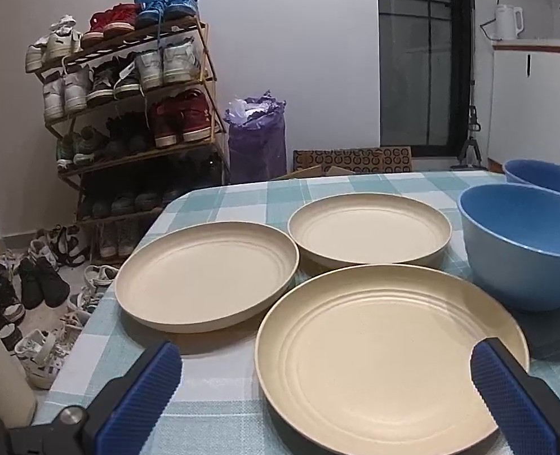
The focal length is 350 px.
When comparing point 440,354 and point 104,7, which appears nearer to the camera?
point 440,354

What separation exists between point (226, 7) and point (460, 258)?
1.259m

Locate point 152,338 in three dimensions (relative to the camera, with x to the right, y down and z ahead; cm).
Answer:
(-11.8, 9.9, 28.9)

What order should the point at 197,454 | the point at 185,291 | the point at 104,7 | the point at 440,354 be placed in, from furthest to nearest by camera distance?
the point at 104,7
the point at 185,291
the point at 440,354
the point at 197,454

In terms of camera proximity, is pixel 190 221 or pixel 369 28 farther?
pixel 369 28

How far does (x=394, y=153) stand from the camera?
136.0cm

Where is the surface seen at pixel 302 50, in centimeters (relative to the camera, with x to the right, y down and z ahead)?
(7.0, -68.7, 121.7)

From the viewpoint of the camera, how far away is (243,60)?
123.4cm

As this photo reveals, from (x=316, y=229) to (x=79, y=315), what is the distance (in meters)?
0.778

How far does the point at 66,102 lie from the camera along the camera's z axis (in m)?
0.995

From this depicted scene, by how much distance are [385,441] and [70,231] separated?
1.559 metres

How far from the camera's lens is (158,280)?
36.5 cm

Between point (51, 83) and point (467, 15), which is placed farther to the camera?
point (467, 15)

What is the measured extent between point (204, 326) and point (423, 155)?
6.944 feet

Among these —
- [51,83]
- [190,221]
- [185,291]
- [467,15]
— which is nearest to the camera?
[185,291]

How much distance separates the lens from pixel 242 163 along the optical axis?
1.106 meters

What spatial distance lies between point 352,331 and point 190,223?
33.0 centimetres

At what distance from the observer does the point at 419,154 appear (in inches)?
81.15

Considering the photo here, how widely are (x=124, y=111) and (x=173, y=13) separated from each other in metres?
0.459

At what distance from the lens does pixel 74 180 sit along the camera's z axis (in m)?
1.333

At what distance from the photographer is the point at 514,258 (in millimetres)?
213

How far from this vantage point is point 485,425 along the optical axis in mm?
153

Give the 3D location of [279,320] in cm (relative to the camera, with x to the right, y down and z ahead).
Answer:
(-0.1, 7.2, 26.5)
